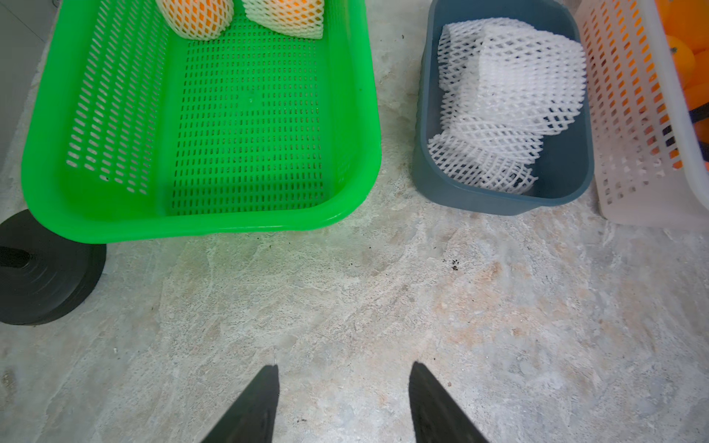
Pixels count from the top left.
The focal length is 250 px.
Input: Tell me the up/down offset of the blue bin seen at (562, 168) relative to the end effector's line of sight in the wrist image.
Output: Should be 2.8 centimeters up.
Input: what correction lines the end effector up with the green basket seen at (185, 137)? horizontal and vertical
Output: About 18.8 centimeters left and 4.8 centimeters up.
Input: From the fingertips, how far forward (along the gripper axis) is the blue bin?
Output: Looks like 18.7 centimeters.
